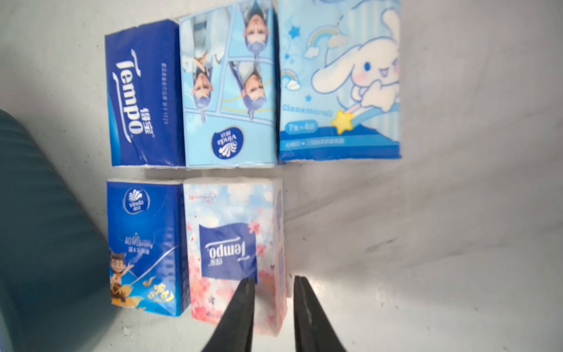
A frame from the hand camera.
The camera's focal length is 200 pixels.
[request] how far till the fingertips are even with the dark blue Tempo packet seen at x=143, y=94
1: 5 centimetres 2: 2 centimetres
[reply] 1
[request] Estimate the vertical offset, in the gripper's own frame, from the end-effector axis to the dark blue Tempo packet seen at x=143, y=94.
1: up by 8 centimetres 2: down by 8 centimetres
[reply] 1
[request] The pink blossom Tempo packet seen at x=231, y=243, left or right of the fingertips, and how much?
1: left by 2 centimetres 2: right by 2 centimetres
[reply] 1
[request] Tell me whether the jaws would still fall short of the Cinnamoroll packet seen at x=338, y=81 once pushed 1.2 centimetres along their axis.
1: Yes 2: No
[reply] 1
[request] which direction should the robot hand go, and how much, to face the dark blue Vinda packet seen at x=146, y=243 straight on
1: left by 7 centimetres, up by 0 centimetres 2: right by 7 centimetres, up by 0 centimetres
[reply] 1
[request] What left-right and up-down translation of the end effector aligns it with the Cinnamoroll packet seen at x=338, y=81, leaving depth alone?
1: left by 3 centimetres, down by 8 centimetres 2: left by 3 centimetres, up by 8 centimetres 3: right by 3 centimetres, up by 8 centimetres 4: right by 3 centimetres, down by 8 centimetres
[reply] 3
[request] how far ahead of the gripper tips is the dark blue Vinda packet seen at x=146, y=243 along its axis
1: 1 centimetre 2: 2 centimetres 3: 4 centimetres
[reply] 2
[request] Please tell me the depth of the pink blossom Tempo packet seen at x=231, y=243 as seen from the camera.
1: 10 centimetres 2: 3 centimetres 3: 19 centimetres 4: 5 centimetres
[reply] 1
